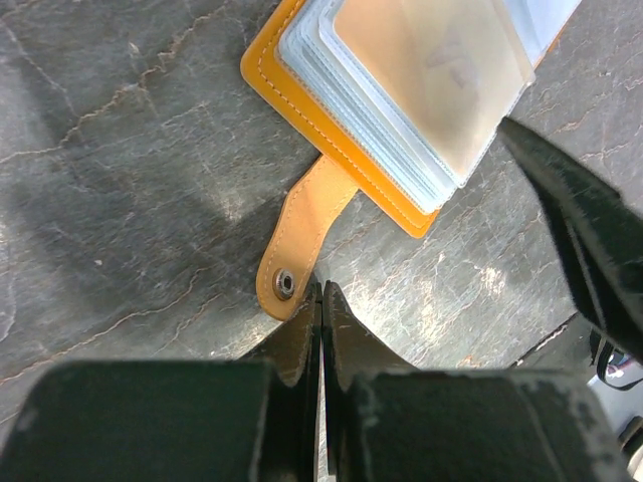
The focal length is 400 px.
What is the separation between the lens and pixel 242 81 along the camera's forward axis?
0.110 metres

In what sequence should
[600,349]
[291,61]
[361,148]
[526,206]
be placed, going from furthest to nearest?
[600,349] → [526,206] → [361,148] → [291,61]

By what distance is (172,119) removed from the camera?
103 mm

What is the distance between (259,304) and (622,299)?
0.346ft

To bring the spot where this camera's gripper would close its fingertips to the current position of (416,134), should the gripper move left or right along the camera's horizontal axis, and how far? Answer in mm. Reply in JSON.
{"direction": "right", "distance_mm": 33}

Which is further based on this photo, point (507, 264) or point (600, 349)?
point (600, 349)

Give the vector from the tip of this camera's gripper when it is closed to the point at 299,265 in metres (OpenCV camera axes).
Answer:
(-0.008, -0.011, -0.008)

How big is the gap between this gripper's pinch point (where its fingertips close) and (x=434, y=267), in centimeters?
6.8

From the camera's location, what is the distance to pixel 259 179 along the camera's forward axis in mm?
123

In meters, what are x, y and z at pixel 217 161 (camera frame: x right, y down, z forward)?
(-0.032, -0.023, 0.114)

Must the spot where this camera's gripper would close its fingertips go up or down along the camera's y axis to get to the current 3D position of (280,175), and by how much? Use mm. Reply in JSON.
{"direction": "up", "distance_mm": 41}

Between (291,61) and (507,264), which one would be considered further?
(507,264)

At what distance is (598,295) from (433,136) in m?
0.076

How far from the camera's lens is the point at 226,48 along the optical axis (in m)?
0.105

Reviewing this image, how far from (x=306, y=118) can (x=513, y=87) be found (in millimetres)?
94

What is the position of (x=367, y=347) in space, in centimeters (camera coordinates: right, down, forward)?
(0.9, 2.3, 8.6)

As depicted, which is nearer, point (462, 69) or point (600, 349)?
point (462, 69)

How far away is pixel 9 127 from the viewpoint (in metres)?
0.085

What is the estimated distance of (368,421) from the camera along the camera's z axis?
1.23 inches

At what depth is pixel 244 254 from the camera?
0.424 ft

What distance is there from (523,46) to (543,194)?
0.062 meters

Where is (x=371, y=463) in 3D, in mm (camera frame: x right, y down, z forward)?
(3, 17, 30)

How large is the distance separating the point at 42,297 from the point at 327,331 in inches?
2.90

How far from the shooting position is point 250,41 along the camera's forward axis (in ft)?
0.353

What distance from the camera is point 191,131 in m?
0.107

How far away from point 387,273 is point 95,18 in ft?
0.433

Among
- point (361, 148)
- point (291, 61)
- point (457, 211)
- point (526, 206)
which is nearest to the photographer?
point (291, 61)
